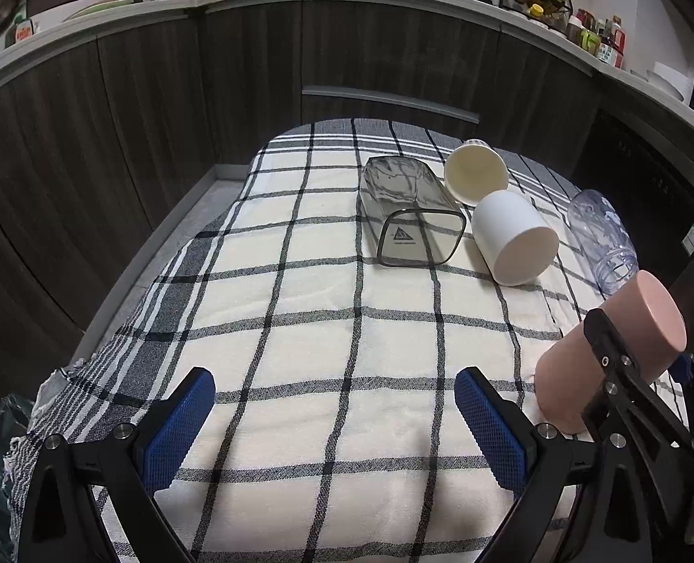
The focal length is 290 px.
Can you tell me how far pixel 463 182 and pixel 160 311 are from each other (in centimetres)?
32.2

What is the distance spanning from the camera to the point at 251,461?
13.0cm

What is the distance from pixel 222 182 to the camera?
1.130 meters

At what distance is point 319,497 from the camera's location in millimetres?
121

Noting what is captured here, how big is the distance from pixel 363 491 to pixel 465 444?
0.066m

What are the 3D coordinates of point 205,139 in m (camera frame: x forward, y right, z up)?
(0.942, -0.546, 0.556)

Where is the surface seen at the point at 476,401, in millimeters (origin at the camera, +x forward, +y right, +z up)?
(90, 46, -42)

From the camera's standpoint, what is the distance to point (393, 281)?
0.730 feet

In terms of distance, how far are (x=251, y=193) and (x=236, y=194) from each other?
0.900 metres

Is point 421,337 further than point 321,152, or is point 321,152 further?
point 321,152

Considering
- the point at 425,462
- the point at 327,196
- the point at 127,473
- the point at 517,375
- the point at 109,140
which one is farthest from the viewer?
the point at 109,140

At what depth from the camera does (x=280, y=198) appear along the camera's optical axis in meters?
0.280

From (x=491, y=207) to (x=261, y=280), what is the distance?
0.644 feet

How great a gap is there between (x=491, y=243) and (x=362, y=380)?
147mm

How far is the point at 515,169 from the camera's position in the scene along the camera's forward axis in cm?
39.7

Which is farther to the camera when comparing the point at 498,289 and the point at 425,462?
the point at 498,289

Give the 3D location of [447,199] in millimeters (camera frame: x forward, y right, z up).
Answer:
(211, 78, 64)

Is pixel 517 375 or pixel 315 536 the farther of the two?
pixel 517 375

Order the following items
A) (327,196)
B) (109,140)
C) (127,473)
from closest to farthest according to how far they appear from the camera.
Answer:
(127,473) → (327,196) → (109,140)

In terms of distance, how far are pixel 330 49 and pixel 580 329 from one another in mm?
949

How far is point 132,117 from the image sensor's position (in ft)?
1.780

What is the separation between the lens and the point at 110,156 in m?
0.514

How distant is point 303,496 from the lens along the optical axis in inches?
4.73
